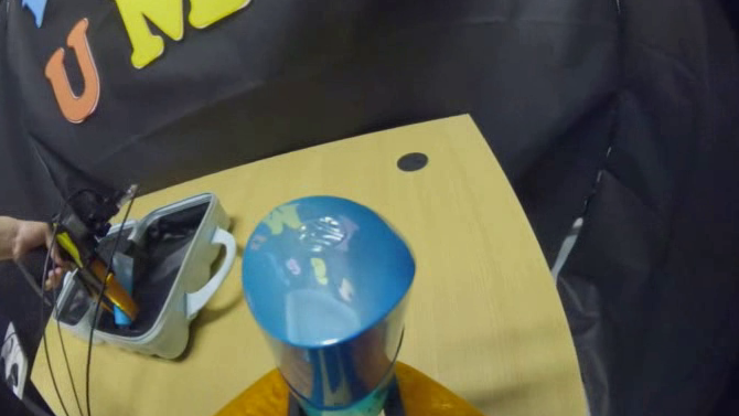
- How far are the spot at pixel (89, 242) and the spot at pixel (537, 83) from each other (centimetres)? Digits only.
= 89
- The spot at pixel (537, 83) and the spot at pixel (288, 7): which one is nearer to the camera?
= spot at pixel (288, 7)
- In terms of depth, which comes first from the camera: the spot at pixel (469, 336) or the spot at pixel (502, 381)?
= spot at pixel (502, 381)
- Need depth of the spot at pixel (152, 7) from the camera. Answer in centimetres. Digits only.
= 57
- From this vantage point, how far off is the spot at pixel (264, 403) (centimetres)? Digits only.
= 10
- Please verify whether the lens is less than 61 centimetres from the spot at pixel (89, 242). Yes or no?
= yes
